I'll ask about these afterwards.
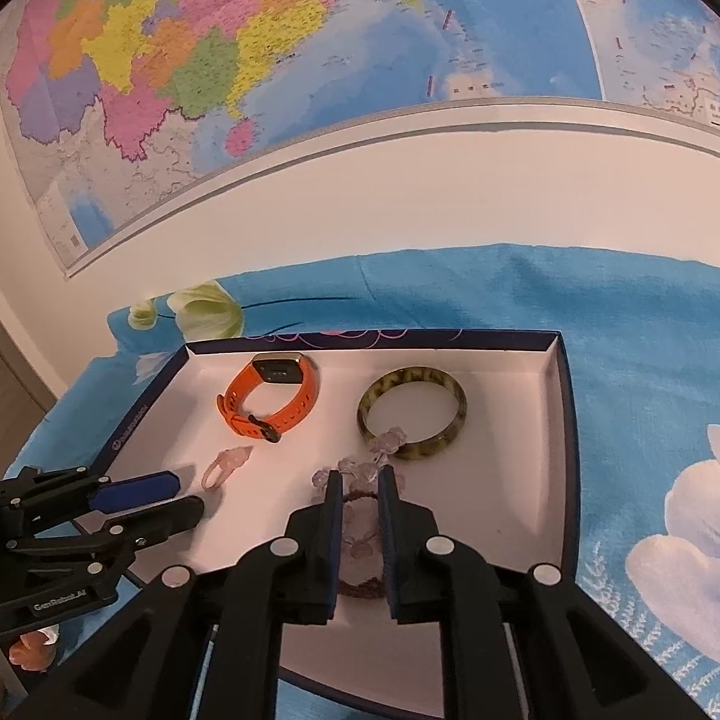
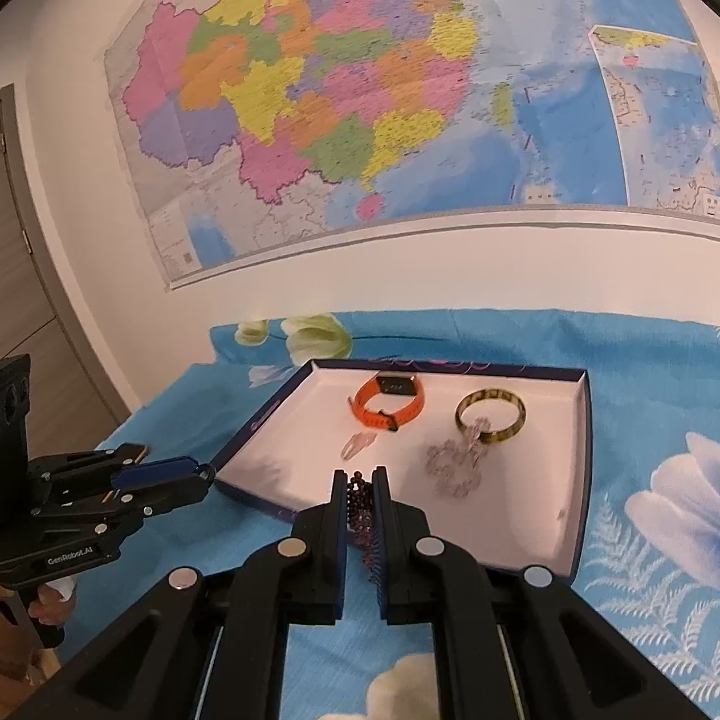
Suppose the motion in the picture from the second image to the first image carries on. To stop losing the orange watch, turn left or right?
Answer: left
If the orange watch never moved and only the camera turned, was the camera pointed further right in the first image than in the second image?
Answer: yes
